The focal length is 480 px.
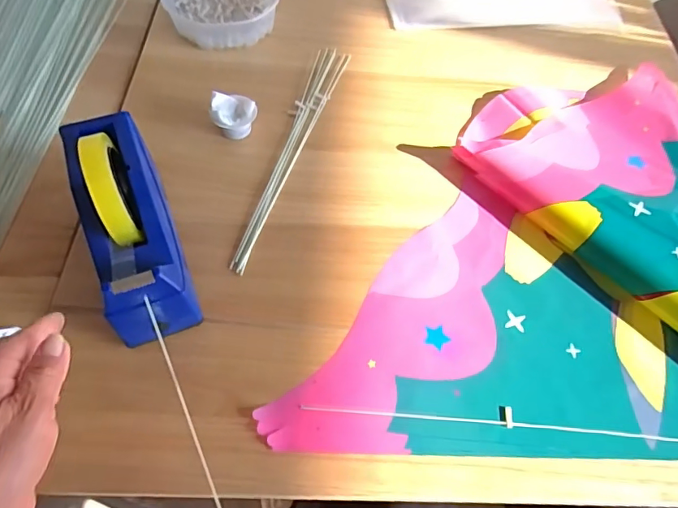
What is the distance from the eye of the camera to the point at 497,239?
524 millimetres

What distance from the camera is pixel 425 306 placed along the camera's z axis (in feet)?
1.57

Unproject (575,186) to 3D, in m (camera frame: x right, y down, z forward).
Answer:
(0.265, -0.076, 0.531)

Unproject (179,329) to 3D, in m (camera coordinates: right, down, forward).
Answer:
(-0.148, 0.070, 0.445)

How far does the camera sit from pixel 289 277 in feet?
1.61

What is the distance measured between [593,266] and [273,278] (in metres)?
0.34

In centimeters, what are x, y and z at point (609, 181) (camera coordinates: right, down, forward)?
(31.2, -8.4, 54.6)

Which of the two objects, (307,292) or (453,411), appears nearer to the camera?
(453,411)

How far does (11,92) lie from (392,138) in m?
0.48

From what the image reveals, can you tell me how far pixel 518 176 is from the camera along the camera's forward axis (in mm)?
529

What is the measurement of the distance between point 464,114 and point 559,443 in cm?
41.2

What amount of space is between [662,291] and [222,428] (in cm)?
43.9

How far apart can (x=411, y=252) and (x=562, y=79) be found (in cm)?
39.4

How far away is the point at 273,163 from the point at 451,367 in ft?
1.00

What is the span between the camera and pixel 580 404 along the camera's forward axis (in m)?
0.44

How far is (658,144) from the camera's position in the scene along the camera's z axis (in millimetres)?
587

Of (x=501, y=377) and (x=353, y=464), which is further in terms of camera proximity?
(x=501, y=377)

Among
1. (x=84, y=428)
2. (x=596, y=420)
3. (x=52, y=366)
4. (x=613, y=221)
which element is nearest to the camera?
(x=52, y=366)

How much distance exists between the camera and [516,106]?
62.4 centimetres

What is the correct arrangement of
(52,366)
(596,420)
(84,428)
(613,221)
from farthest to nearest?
(613,221) > (596,420) > (84,428) > (52,366)

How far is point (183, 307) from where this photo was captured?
0.42m

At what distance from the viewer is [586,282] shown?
50.7cm
